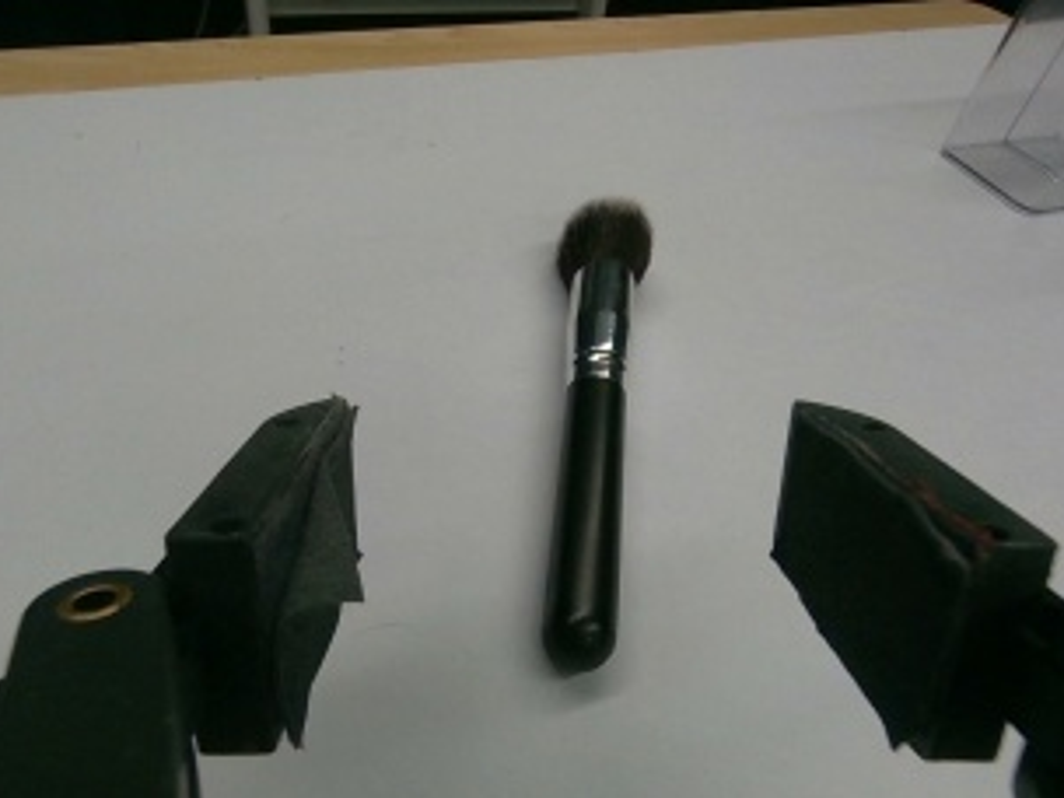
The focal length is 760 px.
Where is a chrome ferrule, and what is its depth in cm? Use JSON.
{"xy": [603, 281], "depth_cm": 23.5}
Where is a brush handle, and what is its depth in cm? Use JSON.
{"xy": [579, 635], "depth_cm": 16.2}
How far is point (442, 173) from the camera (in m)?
0.31
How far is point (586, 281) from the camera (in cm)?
23.7
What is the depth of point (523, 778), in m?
0.15
